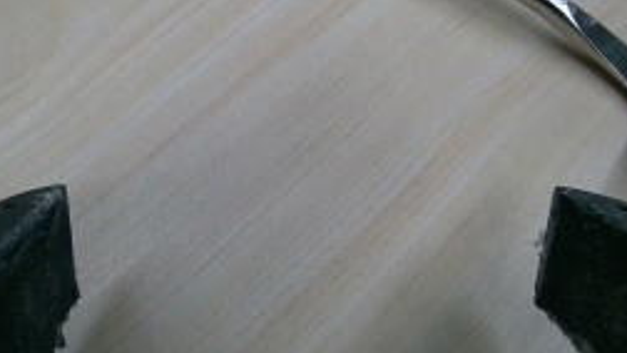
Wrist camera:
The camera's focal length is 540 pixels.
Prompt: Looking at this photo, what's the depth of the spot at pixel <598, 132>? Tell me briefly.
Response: The spot at pixel <598, 132> is at a depth of 13.9 cm.

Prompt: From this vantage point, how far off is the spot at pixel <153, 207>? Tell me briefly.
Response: The z-distance from the camera to the spot at pixel <153, 207> is 11.8 cm.

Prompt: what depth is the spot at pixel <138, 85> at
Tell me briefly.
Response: Along the camera's viewing axis, the spot at pixel <138, 85> is 13.2 cm out.

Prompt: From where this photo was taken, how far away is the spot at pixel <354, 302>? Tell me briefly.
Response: The estimated depth of the spot at pixel <354, 302> from the camera is 11.3 cm.

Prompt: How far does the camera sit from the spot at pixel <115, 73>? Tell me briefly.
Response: The camera sees the spot at pixel <115, 73> at a depth of 13.3 cm.

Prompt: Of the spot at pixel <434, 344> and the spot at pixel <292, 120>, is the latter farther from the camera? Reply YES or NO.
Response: YES.

